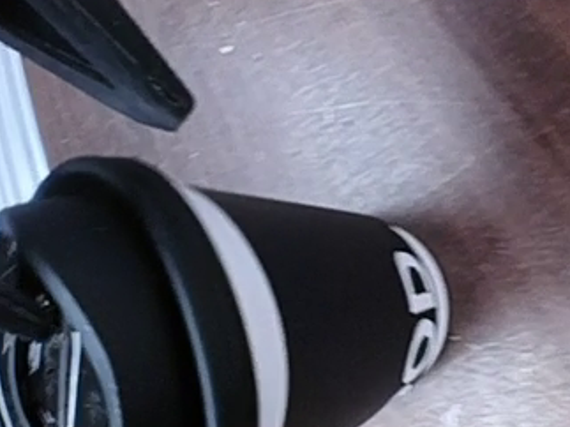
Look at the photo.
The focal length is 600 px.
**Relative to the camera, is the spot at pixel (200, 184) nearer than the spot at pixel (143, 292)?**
No.

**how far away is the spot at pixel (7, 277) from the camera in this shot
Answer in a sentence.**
The distance from the camera to the spot at pixel (7, 277) comes out to 4.1 inches.

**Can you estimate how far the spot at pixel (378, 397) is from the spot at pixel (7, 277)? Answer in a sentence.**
The spot at pixel (7, 277) and the spot at pixel (378, 397) are 3.6 inches apart.

